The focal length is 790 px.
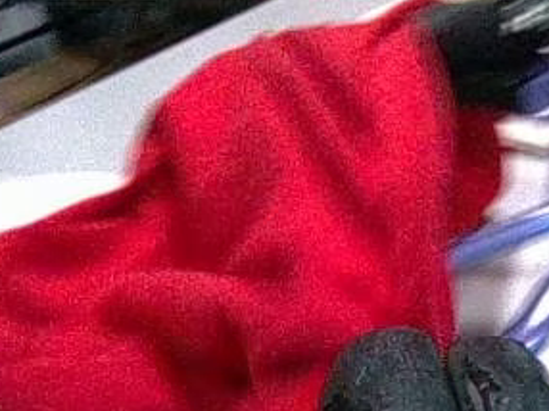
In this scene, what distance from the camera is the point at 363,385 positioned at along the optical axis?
0.076 m

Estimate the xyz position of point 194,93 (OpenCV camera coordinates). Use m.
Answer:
(-0.026, -0.037, 0.275)

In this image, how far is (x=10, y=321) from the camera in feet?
0.834

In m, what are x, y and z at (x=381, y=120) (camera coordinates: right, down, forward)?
(0.031, -0.024, 0.225)

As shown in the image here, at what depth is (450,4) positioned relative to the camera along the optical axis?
255 millimetres

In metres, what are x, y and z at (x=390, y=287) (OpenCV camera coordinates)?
(0.027, 0.019, 0.177)

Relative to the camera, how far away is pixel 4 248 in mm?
282

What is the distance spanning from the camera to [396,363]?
7.8 centimetres

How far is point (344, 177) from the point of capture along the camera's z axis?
209mm

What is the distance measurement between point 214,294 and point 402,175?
6.0cm

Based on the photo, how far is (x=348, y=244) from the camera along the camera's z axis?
0.189m

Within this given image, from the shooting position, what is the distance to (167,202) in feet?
0.905

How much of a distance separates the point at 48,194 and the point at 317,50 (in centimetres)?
34.2

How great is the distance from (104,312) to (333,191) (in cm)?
6.6

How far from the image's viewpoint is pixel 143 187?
0.289 m
